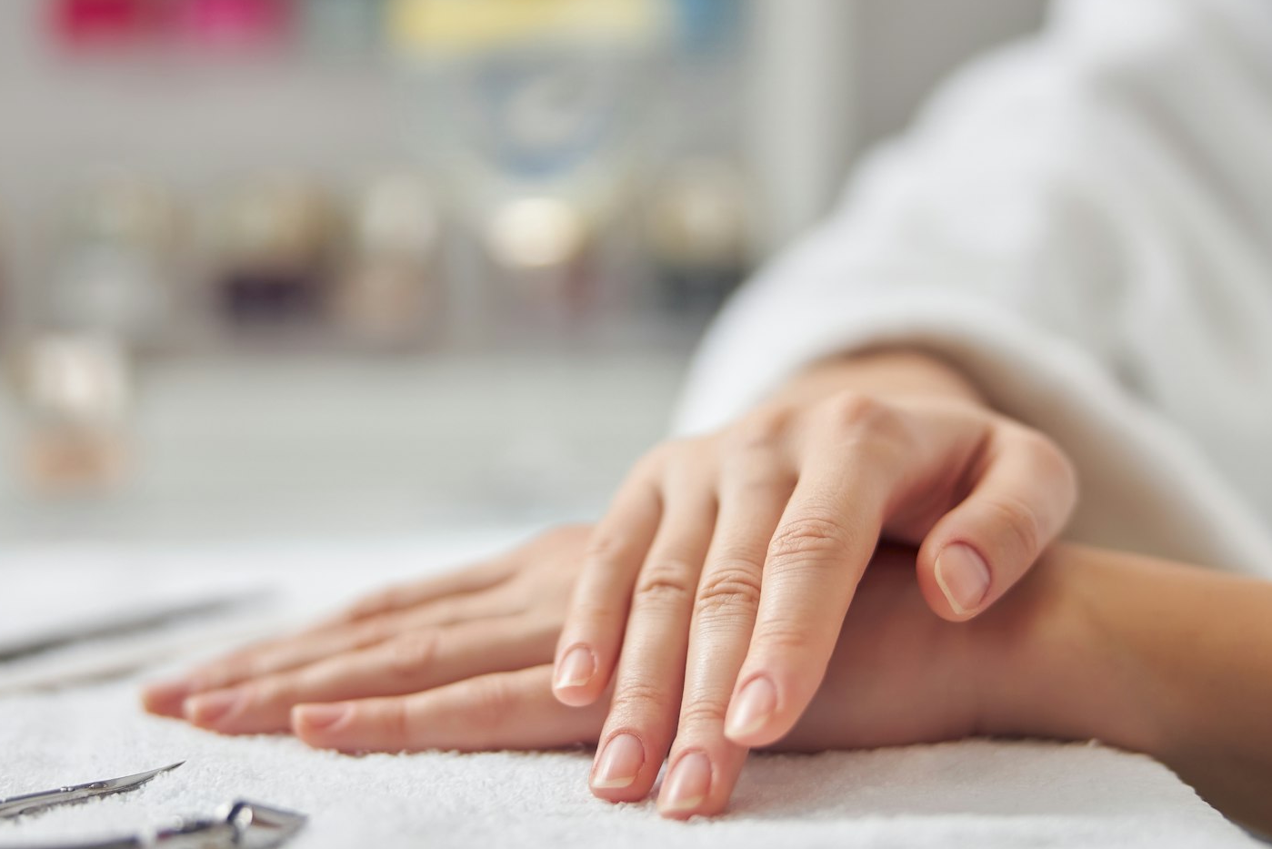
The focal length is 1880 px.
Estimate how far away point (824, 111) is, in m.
0.732
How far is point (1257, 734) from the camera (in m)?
0.316
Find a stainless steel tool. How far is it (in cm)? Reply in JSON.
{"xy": [60, 641], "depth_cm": 37.0}
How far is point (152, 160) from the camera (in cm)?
78.5
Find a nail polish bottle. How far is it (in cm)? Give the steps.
Location: (115, 262)
Opposite edges: (113, 171), (118, 340)
Apparent size = sqrt((118 - 113)**2 + (340 - 171)**2) = 169 px
Real size ~ 6.9 cm
Distance from the camera = focal length * real size / apparent size = 1880 * 6.9 / 169 = 76.8 cm
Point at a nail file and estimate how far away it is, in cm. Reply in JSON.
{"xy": [47, 675], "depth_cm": 35.2}
